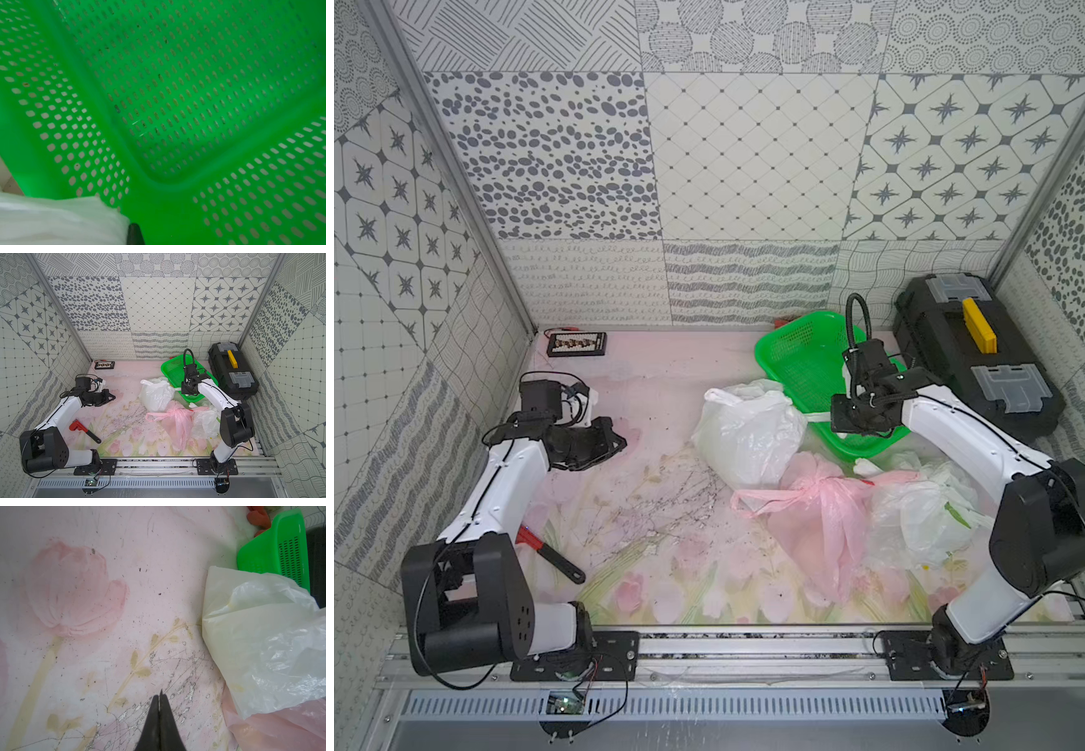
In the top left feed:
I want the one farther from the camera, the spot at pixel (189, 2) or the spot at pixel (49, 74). the spot at pixel (189, 2)
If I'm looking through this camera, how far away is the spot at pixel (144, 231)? 0.163 metres
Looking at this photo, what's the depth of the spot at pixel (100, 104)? 0.191 metres
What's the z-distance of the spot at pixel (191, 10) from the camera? 0.196 metres
